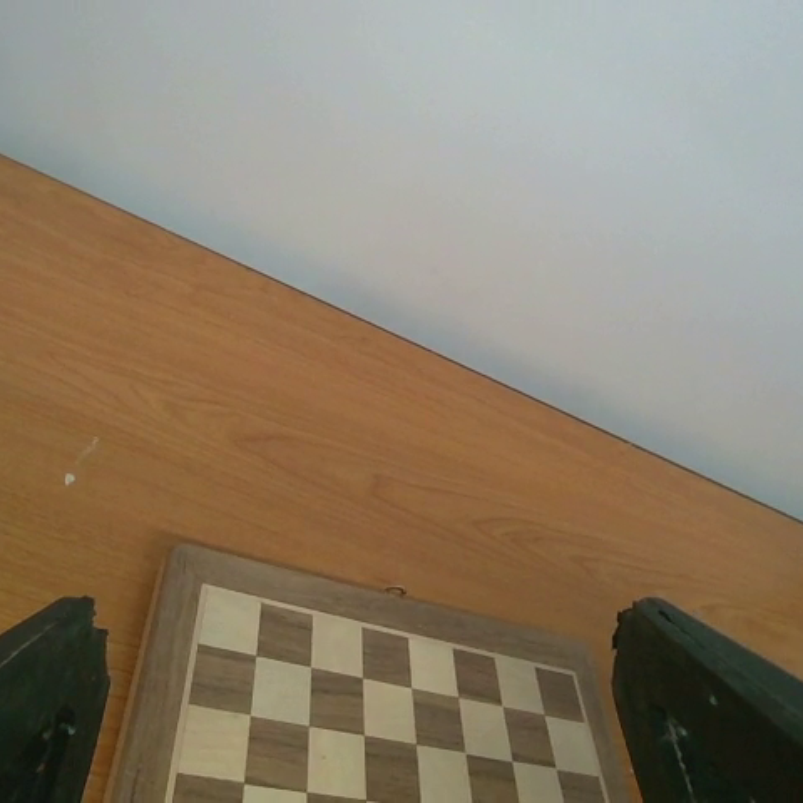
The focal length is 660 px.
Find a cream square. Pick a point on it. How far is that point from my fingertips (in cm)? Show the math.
Where the fingertips would meet: at (362, 642), depth ~ 9.5 cm
Cream square: at (214, 735), depth ~ 29.7 cm
Ahead = object depth - fingertip depth = 29.7 - 9.5 = 20.2 cm
Right of the fingertips ~ -6.4 cm
Down from the fingertips ~ 11.7 cm
Total distance = sqrt(ahead**2 + right**2 + down**2) = sqrt(20.2**2 + (-6.4)**2 + 11.7**2) = 24.2 cm
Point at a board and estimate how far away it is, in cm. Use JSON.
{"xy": [293, 686], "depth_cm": 33.0}
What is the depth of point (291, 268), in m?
0.625
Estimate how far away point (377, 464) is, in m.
0.506
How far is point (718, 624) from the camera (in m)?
0.569
